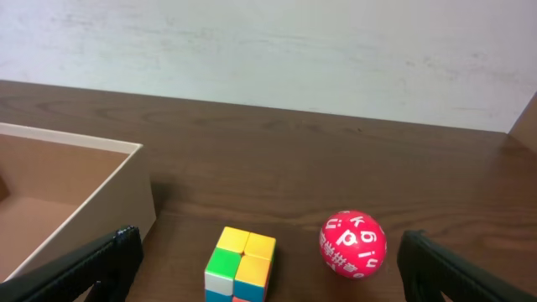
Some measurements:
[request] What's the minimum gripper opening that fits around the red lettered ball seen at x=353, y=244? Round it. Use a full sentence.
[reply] The estimated width of the red lettered ball seen at x=353, y=244 is 2 inches.
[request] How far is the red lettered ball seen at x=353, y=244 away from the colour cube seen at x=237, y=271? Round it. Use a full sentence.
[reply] A string stretched from the red lettered ball seen at x=353, y=244 to the colour cube seen at x=237, y=271 would measure 4 inches.
